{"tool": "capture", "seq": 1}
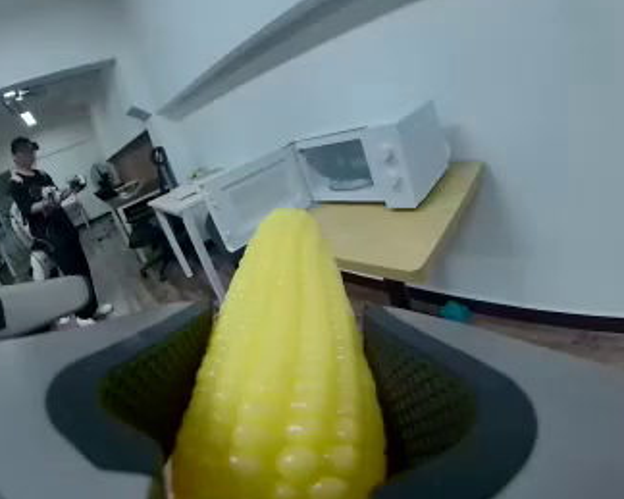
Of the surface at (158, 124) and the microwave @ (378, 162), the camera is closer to the microwave @ (378, 162).
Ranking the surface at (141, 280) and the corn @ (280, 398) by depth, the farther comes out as the surface at (141, 280).
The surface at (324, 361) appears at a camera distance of 0.084 metres.
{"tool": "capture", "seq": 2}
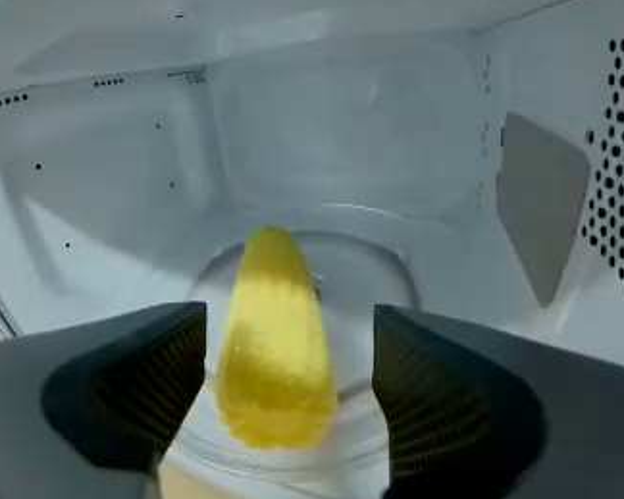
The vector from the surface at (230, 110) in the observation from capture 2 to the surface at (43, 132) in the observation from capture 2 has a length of 0.191 metres.
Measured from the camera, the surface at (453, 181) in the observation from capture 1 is 0.849 metres away.
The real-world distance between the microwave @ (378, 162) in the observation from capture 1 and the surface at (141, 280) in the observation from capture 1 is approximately 2.674 metres.
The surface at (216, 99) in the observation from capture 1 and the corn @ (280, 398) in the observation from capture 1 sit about 2.142 metres from each other.
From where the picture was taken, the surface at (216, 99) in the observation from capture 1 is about 1.797 metres away.
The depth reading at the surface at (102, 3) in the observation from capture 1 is 1.684 metres.
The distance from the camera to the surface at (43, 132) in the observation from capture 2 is 0.143 metres.
